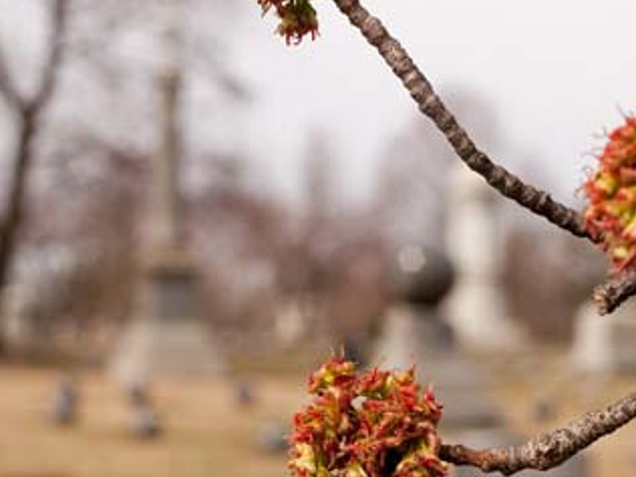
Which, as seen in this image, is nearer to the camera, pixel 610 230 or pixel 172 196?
pixel 610 230

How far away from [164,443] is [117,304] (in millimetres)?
39527

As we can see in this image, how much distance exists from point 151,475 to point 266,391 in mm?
9401

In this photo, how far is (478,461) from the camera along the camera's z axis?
1559mm

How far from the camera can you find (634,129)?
123 centimetres

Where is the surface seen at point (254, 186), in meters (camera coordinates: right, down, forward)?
(-1.49, -1.23, 38.10)

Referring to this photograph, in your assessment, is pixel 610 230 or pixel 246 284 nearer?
pixel 610 230

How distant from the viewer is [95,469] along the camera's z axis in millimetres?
17688

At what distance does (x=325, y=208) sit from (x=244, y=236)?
6.38 metres

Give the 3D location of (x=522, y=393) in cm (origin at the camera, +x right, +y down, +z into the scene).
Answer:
(354, 269, 2789)

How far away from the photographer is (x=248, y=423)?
2137 centimetres

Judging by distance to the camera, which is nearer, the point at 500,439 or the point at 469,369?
the point at 500,439

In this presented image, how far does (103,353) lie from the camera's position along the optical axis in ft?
140

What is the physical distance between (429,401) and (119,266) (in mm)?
54636

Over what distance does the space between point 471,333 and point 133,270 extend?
16.0m

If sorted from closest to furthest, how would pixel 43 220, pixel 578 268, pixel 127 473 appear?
pixel 127 473 → pixel 43 220 → pixel 578 268

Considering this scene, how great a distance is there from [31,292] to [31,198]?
17.8 m

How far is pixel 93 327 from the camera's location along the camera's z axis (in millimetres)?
65608

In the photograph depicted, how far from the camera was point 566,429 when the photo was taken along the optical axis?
153 cm

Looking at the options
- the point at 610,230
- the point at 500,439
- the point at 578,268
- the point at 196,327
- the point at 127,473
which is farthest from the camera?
the point at 578,268

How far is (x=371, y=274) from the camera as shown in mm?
66666

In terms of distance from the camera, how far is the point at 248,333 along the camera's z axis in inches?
2720

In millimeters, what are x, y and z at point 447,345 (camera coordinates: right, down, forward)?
(1424, 1171, 17685)
